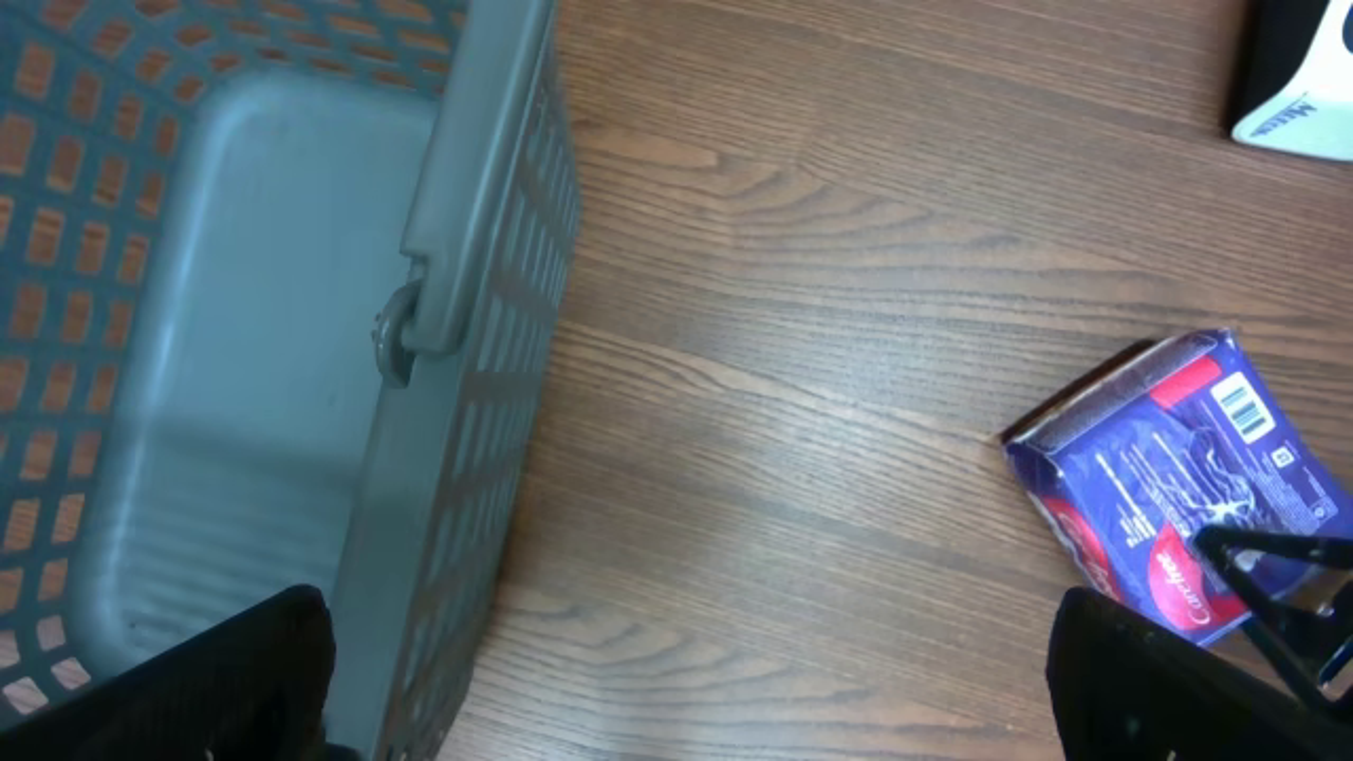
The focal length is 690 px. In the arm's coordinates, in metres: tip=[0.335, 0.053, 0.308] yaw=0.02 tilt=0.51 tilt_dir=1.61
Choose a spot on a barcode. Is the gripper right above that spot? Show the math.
Barcode: at (1233, 392)
Where the gripper would land: (683, 466)
Gap right in the image: about 0.265 m
Gap up in the image: about 0.044 m
Image right, in the arm's axes = (cos(yaw), sin(yaw)) = (cos(0.02), sin(0.02)) = (1.000, 0.020)
Image up, in the arm's axes = (-sin(yaw), cos(yaw)) = (-0.020, 1.000)
Move = gap right * image right + gap up * image up = 0.265 * (1.000, 0.020) + 0.044 * (-0.020, 1.000) = (0.264, 0.049) m
New position = tip + move = (0.335, 0.053) + (0.264, 0.049) = (0.599, 0.102) m
Distance to move = sqrt(0.264^2 + 0.049^2) = 0.269 m
Lined up (within 0.02 m)? 0.269 >= 0.02, so no
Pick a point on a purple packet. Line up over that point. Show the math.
Purple packet: at (1168, 453)
Where the gripper would land: (683, 466)
Gap right in the image: about 0.234 m
Gap up in the image: about 0.014 m
Image right, in the arm's axes = (cos(yaw), sin(yaw)) = (cos(0.02), sin(0.02)) = (1.000, 0.020)
Image up, in the arm's axes = (-sin(yaw), cos(yaw)) = (-0.020, 1.000)
Move = gap right * image right + gap up * image up = 0.234 * (1.000, 0.020) + 0.014 * (-0.020, 1.000) = (0.234, 0.019) m
New position = tip + move = (0.335, 0.053) + (0.234, 0.019) = (0.569, 0.072) m
Distance to move = sqrt(0.234^2 + 0.019^2) = 0.235 m
Lined up to begin with (within 0.02 m)? 0.235 >= 0.02, so no
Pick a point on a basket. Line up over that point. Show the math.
Basket: at (250, 453)
Where the gripper would land: (683, 466)
Gap right in the image: about -0.263 m
Gap up in the image: about 0.005 m
Image right, in the arm's axes = (cos(yaw), sin(yaw)) = (cos(0.02), sin(0.02)) = (1.000, 0.020)
Image up, in the arm's axes = (-sin(yaw), cos(yaw)) = (-0.020, 1.000)
Move = gap right * image right + gap up * image up = -0.263 * (1.000, 0.020) + 0.005 * (-0.020, 1.000) = (-0.263, 0.000) m
New position = tip + move = (0.335, 0.053) + (-0.263, 0.000) = (0.072, 0.053) m
Distance to move = sqrt((-0.263)^2 + 0.000^2) = 0.263 m
Lined up to begin with (within 0.02 m)? 0.263 >= 0.02, so no
